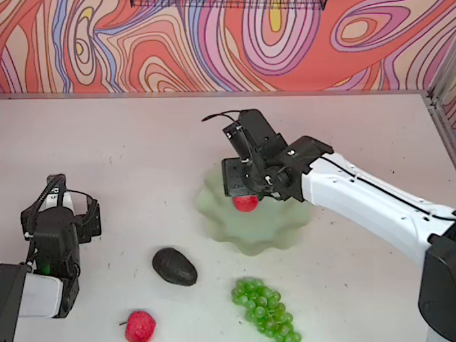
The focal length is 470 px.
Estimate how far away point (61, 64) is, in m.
1.205
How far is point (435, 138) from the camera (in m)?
1.167
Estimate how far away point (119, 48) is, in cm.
116.9
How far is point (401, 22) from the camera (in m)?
1.129
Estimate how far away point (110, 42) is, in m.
1.157
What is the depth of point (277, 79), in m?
1.260
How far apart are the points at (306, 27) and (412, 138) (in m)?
0.380
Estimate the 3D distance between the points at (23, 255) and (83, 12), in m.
0.588
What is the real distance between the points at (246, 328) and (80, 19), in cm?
76.8
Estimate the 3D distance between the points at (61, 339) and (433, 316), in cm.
63.9
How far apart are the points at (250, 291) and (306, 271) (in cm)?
15.2
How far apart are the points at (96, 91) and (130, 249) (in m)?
0.482
